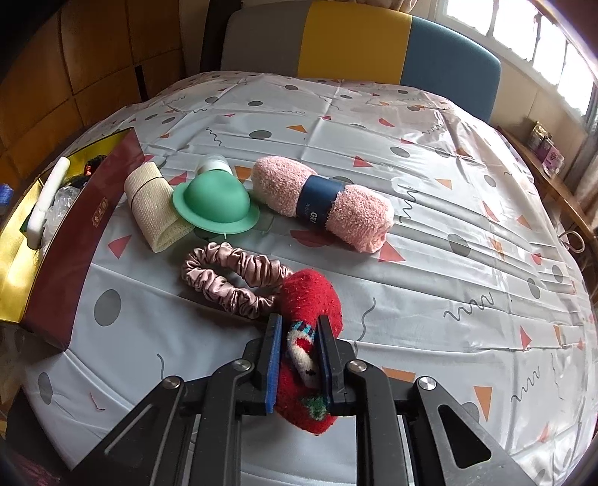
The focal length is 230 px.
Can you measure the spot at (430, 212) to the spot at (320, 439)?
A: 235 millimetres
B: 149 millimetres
A: 235 millimetres
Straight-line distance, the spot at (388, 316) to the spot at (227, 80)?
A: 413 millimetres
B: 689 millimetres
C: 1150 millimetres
B: 689 millimetres
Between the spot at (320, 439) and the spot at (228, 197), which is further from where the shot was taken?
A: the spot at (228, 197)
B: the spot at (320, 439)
A: the spot at (228, 197)
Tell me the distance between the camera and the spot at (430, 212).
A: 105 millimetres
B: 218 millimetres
B: 218 millimetres
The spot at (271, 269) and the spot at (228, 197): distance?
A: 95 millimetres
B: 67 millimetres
B: 67 millimetres
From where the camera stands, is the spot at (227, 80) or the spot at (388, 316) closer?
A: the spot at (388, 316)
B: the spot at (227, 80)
A: the spot at (388, 316)
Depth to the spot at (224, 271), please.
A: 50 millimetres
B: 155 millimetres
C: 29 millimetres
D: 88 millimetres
B: 155 millimetres
